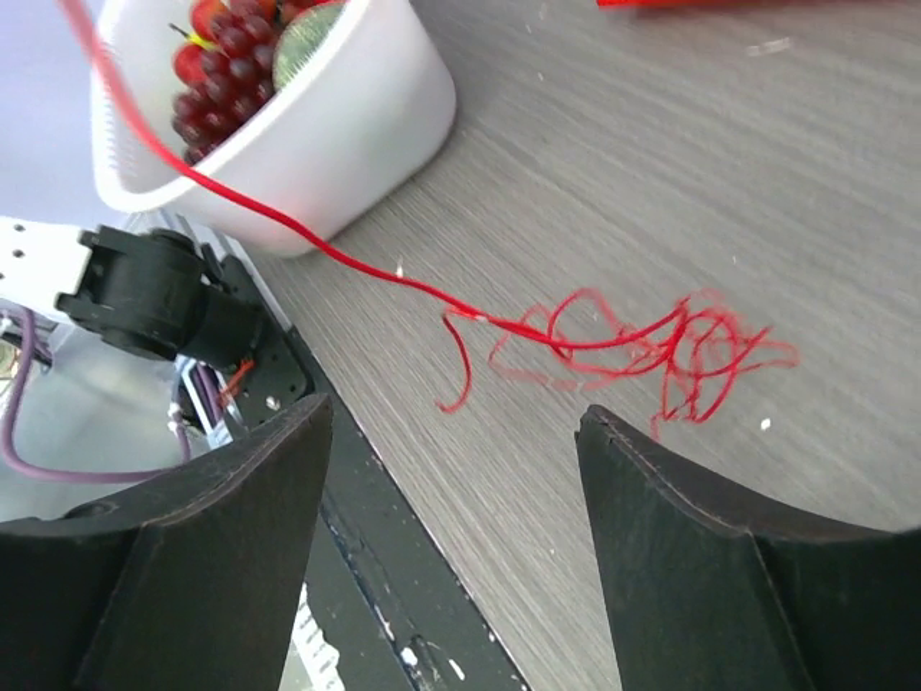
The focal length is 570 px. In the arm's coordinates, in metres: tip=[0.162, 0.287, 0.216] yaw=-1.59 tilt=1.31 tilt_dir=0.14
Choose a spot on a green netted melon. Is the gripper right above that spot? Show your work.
Green netted melon: pixel (298, 42)
Going straight down, the gripper lands at: (634, 499)
Gap right in the image ≈ -0.166 m
Gap up in the image ≈ 0.304 m
Image right, in the arm's axes = (cos(yaw), sin(yaw)) = (cos(-1.59), sin(-1.59)) = (-0.019, -1.000)
Image up, in the arm's axes = (-sin(yaw), cos(yaw)) = (1.000, -0.019)
Move = gap right × image right + gap up × image up = -0.166 × (-0.019, -1.000) + 0.304 × (1.000, -0.019) = (0.307, 0.160) m
Target = tip + move = (0.162, 0.287) + (0.307, 0.160) = (0.469, 0.447) m
Distance to move = √(0.307² + 0.160²) = 0.346 m
Lined up (within 0.02 m)? 0.346 ≥ 0.02, so no
